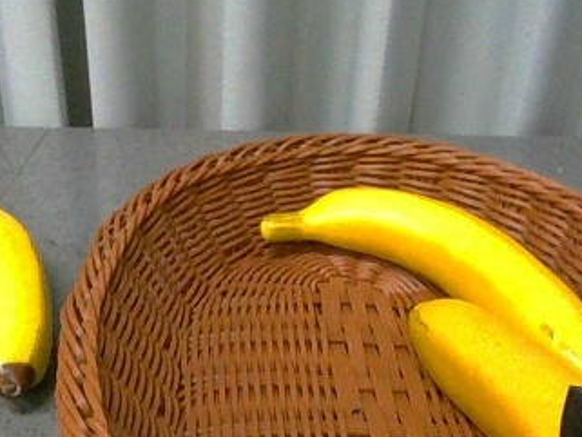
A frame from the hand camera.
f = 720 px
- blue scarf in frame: nope
